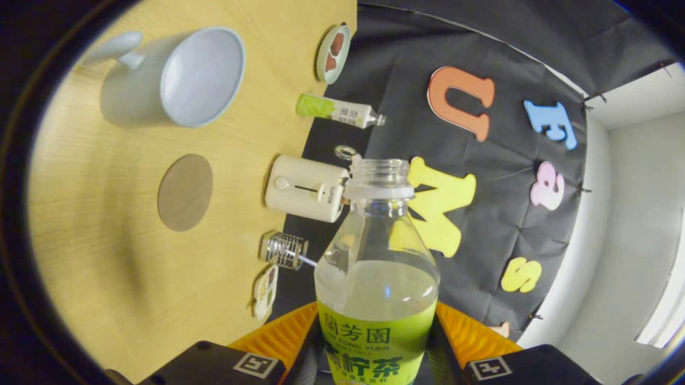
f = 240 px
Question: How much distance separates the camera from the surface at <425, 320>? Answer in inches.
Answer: 3.7 in or so.

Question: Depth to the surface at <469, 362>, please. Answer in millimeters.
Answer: About 57 mm.

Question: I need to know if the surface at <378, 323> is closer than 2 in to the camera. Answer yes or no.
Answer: no

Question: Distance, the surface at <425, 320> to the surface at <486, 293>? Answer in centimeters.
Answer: approx 102.5 cm

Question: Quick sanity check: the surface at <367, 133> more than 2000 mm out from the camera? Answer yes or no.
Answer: no

